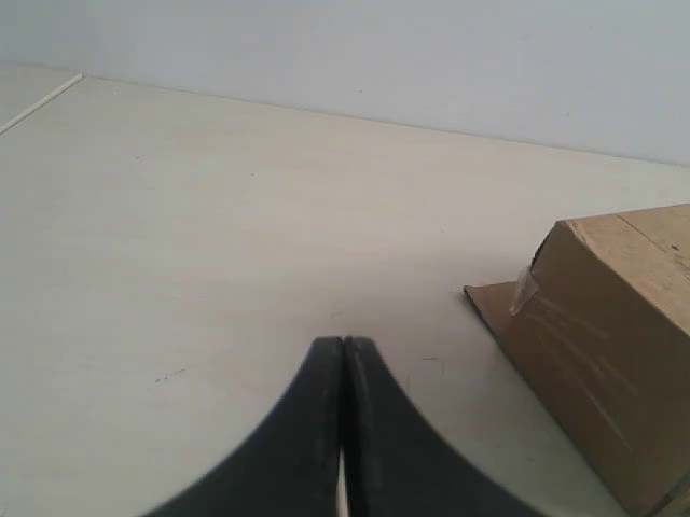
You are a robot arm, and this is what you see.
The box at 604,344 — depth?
Around 11.2 inches.
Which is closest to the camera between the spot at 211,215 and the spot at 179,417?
The spot at 179,417.
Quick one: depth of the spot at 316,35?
Around 24.0 inches.
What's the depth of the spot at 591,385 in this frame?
Around 11.5 inches.
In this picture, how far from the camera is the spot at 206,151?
Around 21.6 inches.
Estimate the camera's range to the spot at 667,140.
Around 25.7 inches.
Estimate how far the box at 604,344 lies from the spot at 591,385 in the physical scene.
Around 1.0 inches.
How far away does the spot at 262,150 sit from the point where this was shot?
Around 22.3 inches.
